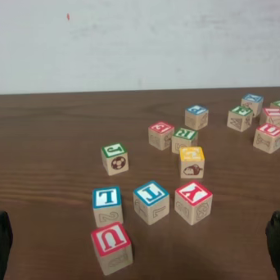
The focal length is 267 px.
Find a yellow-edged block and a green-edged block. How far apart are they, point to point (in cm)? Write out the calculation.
Yellow-edged block: pixel (191, 160), depth: about 33.9 cm
Green-edged block: pixel (114, 158), depth: about 35.7 cm
Offset in the image plane: about 9.9 cm
Depth offset = 35.7 - 33.9 = 1.8 cm
Distance = sqrt(offset in the image plane^2 + depth offset^2) = sqrt(9.9^2 + 1.8^2) = 10.1 cm
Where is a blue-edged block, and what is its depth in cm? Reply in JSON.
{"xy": [108, 202], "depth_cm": 28.5}
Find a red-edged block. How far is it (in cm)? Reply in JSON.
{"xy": [192, 201], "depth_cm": 28.0}
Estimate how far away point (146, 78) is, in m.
0.61
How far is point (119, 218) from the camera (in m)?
0.29
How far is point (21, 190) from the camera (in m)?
0.35
